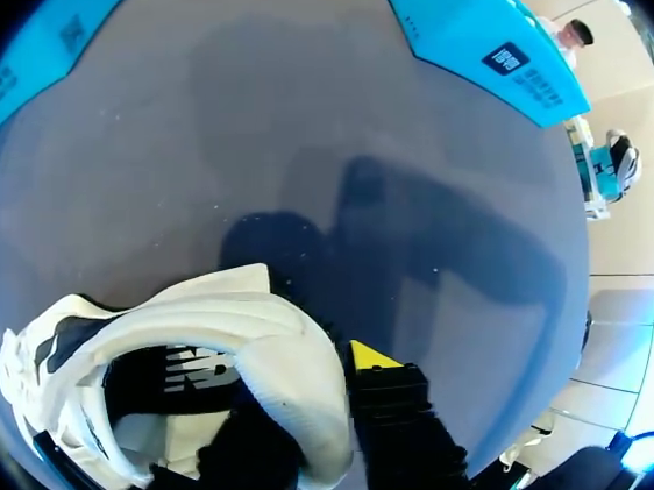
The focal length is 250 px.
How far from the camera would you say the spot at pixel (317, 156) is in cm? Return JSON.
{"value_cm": 17.1}

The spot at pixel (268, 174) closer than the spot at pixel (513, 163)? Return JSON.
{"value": true}

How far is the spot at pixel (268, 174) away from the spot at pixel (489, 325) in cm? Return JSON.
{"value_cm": 26.5}

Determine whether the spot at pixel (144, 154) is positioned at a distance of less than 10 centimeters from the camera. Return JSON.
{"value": false}

